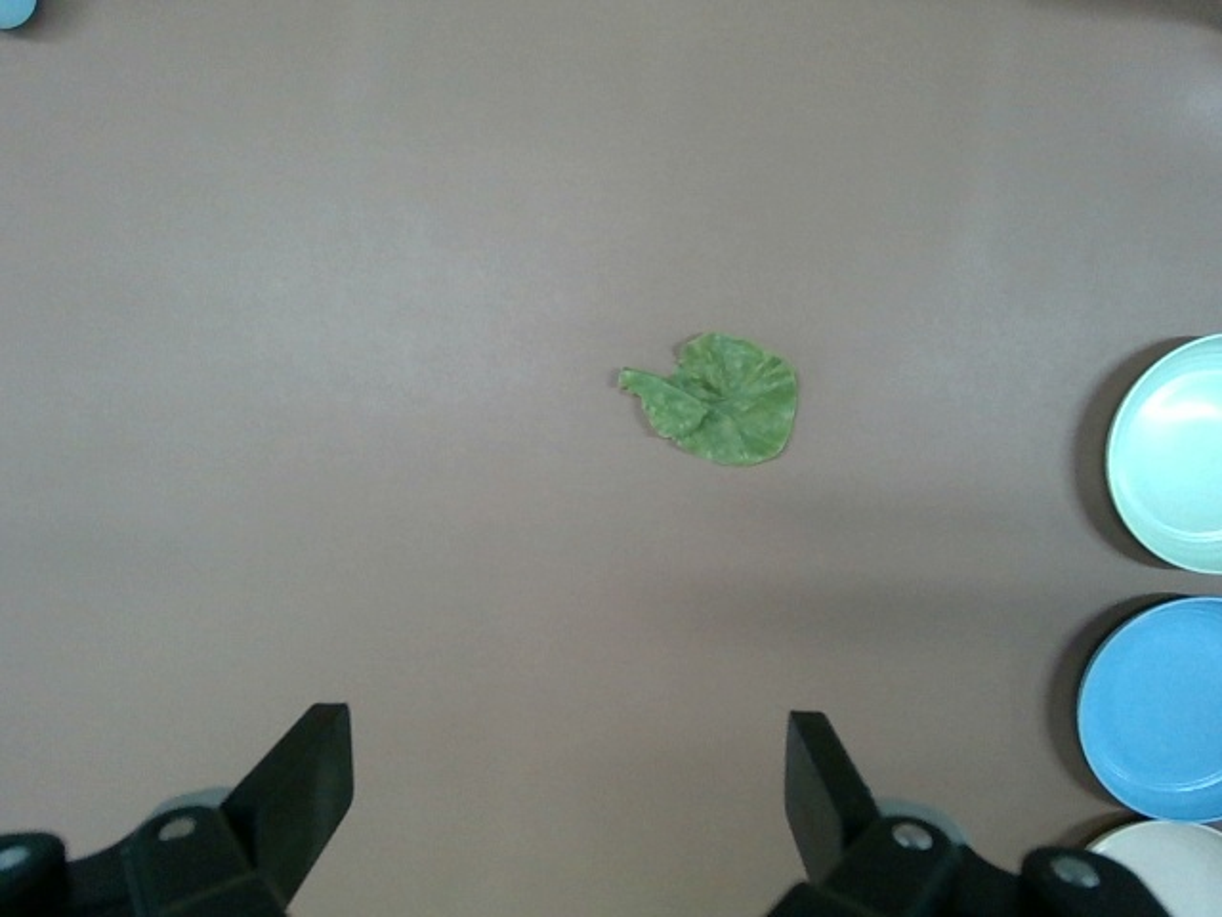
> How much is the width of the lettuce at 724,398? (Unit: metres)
0.102 m
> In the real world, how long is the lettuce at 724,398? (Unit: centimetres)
15.0 cm
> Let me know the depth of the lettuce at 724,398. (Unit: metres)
0.611 m
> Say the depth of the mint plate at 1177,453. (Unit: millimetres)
610 mm
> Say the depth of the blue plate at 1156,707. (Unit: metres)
0.635 m
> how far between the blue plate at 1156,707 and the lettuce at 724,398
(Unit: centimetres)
46.2 cm
